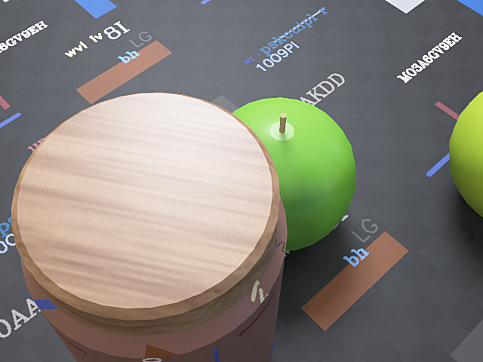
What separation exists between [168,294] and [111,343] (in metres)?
0.024

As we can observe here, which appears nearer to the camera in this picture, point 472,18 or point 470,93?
point 470,93

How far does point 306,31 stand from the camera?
38.6 cm

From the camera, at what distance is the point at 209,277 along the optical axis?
14.2 centimetres

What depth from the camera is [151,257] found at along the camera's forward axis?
145 mm

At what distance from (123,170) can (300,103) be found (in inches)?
5.29

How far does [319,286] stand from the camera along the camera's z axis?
0.959 ft

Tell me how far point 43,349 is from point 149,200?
6.09 inches

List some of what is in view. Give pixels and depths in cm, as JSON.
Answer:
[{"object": "jar", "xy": [154, 233], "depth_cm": 14.9}]

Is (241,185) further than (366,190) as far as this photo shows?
No

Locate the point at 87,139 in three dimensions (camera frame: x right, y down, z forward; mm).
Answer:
(-40, -11, 164)

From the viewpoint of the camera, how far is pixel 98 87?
360 millimetres

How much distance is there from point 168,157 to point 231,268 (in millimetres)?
35

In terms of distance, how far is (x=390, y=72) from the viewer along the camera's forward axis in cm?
36.7

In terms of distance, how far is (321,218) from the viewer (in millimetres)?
263

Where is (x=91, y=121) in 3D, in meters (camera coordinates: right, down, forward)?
(-0.040, -0.016, 0.167)

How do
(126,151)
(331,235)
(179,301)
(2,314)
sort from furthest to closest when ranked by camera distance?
(331,235), (2,314), (126,151), (179,301)

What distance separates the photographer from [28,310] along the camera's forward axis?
0.286 meters
